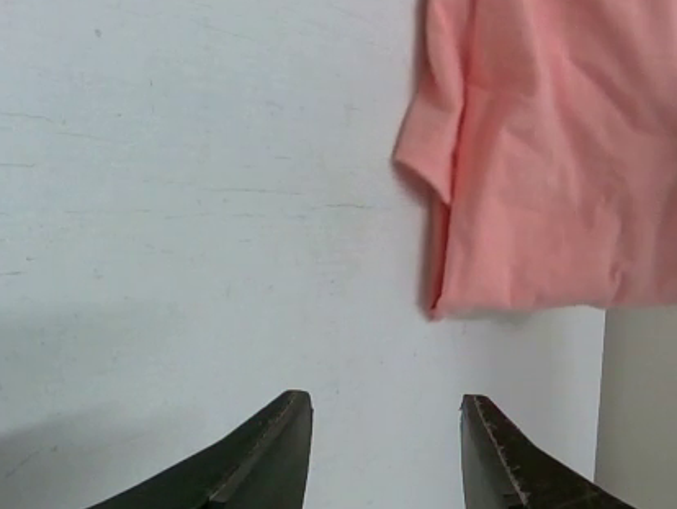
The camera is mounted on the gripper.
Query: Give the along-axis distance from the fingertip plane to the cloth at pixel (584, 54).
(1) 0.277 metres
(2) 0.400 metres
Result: (1)
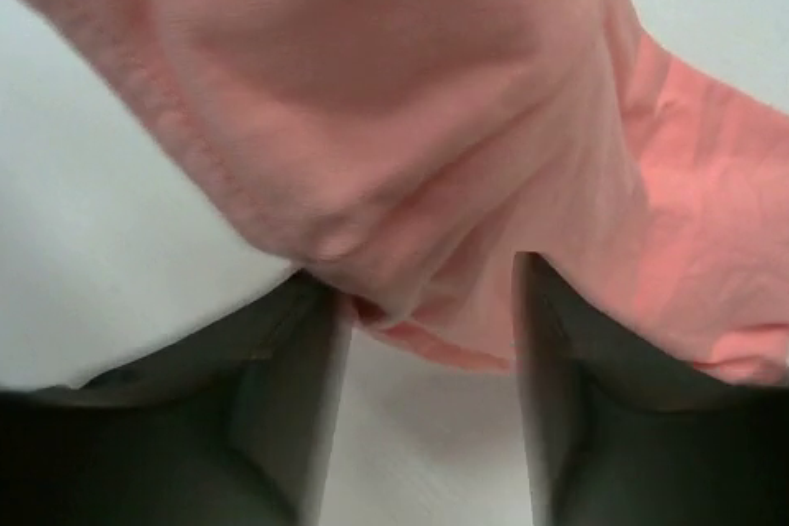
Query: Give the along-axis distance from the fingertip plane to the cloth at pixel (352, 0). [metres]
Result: 0.010 metres
